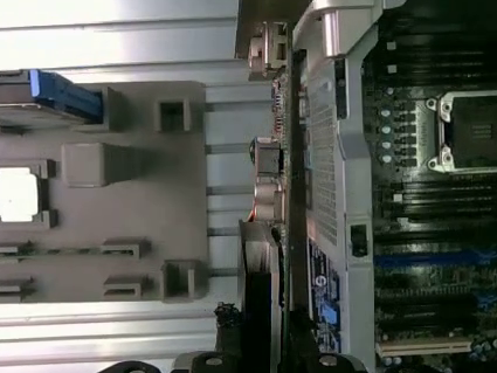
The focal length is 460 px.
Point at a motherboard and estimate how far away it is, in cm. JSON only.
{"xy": [491, 124], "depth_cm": 42.2}
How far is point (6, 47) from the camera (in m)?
0.435
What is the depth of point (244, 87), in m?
0.438
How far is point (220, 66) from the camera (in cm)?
43.7
